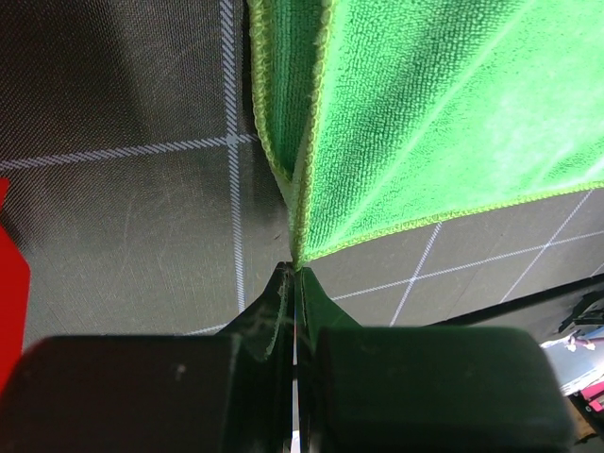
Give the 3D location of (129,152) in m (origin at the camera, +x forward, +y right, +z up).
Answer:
(0.110, -0.052, 0.023)

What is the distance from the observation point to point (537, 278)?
0.293 m

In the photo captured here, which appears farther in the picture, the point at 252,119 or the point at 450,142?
the point at 450,142

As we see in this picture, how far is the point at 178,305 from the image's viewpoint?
6.64 inches

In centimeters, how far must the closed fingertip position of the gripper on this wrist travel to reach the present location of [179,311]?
6.2

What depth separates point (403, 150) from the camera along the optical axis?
0.459 ft

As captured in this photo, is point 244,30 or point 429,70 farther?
point 429,70

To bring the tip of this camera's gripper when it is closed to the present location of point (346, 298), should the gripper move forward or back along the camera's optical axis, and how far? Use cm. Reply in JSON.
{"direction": "forward", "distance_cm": 6.5}

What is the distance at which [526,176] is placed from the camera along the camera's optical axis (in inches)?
7.05

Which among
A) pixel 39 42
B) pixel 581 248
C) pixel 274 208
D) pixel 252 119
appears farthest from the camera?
pixel 581 248

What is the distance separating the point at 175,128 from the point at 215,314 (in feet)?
0.336

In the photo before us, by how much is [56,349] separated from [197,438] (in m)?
0.016

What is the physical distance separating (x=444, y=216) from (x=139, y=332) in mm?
156

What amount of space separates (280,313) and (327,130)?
65mm

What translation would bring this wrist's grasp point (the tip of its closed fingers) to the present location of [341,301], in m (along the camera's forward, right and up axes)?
(0.064, 0.025, -0.024)

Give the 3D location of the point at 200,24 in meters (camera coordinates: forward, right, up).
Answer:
(0.093, -0.026, 0.052)

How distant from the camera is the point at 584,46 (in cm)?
13.8

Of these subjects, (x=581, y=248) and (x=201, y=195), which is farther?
(x=581, y=248)

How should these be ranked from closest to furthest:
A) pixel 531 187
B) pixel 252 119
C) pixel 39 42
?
1. pixel 39 42
2. pixel 252 119
3. pixel 531 187

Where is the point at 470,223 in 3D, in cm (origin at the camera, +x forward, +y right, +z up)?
(20.1, 9.1, 0.3)

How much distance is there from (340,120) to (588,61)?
0.105 m

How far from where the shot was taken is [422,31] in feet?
0.370

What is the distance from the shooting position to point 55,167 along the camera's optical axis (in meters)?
0.106

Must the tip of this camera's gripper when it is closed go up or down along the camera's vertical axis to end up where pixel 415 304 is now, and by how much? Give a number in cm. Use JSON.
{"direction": "down", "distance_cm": 3.3}

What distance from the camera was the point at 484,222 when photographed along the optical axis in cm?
20.5

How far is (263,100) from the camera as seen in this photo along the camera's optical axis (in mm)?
110

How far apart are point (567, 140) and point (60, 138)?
202 millimetres
